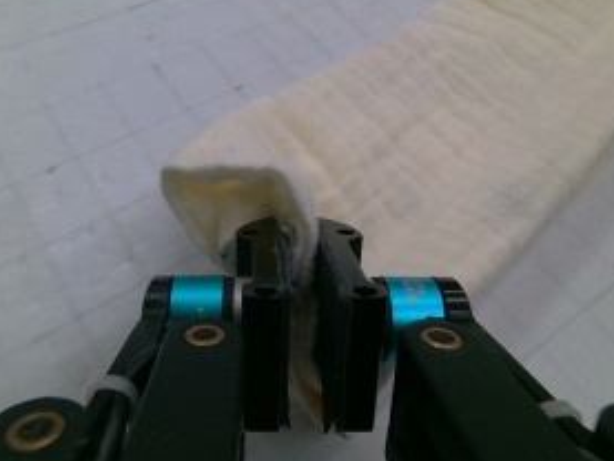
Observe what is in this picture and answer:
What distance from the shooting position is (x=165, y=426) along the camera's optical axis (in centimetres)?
5.1

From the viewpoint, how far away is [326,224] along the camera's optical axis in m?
0.103

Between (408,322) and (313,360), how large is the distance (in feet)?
0.070

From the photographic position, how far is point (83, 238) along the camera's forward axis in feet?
0.417

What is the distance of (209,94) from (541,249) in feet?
0.380

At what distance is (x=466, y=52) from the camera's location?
183mm

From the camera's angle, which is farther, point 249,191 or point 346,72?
point 346,72

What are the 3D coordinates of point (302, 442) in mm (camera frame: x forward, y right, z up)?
(113, -1, -50)

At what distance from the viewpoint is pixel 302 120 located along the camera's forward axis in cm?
13.9

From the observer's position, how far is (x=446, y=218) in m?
0.135

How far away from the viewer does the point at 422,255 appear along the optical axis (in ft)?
0.408

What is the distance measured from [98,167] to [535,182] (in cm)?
13.0

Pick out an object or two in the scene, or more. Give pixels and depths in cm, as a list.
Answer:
- cloth (464,127): 16.3 cm

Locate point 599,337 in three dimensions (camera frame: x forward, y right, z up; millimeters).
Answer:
(142, 80, -30)

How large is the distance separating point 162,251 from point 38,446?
0.083 m

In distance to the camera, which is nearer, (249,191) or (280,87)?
(249,191)

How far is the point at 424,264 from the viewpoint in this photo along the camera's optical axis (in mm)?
123

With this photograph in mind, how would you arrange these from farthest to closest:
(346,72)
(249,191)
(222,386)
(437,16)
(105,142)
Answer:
(437,16)
(346,72)
(105,142)
(249,191)
(222,386)
